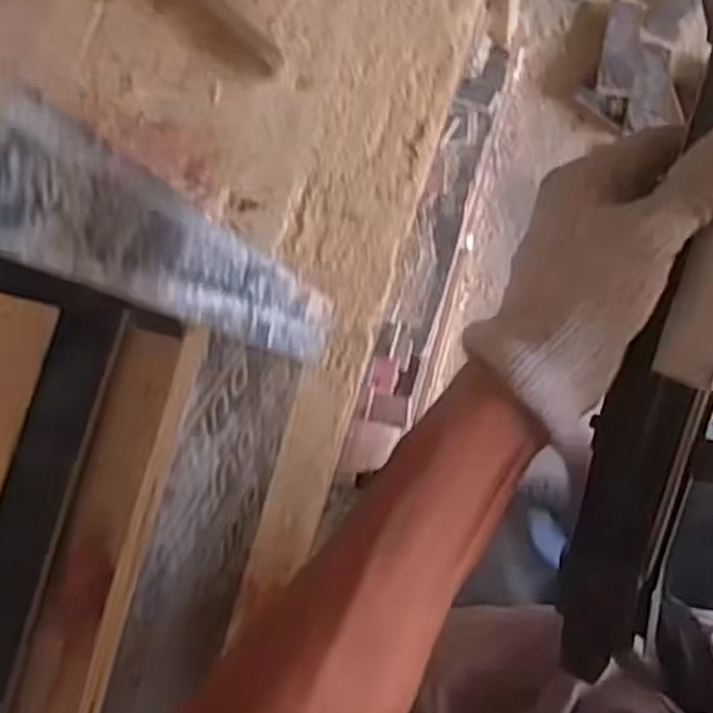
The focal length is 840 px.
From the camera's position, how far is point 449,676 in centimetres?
45.3

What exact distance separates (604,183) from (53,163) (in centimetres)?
23.1

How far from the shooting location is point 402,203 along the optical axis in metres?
0.859

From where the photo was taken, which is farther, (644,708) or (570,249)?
(644,708)

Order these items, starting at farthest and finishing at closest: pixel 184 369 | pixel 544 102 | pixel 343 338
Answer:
pixel 544 102 > pixel 343 338 > pixel 184 369

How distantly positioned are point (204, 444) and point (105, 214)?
0.902 feet

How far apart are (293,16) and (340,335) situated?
34.4cm

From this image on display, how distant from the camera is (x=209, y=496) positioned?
0.701 meters

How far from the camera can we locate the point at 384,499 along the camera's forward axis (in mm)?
338

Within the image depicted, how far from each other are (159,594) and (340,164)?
45.0 centimetres

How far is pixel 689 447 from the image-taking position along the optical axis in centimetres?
35.1

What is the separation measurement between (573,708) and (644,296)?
22.5 cm

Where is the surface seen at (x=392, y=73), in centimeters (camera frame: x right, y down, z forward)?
(4.2, -30.1, 87.0)

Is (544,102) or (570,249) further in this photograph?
(544,102)

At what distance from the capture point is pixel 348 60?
34.59 inches

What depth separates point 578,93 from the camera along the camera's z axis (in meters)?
1.526

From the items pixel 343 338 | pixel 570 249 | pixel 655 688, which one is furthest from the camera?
pixel 343 338

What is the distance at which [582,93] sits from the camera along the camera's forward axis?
152.3 centimetres

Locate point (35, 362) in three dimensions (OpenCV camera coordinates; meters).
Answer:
(-0.307, 0.002, 0.895)

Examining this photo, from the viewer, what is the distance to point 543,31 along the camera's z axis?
4.941 feet

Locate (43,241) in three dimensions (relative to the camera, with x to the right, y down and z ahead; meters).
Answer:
(-0.129, -0.051, 0.382)

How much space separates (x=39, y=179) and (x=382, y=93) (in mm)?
566

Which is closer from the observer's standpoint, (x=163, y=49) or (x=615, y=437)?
(x=615, y=437)
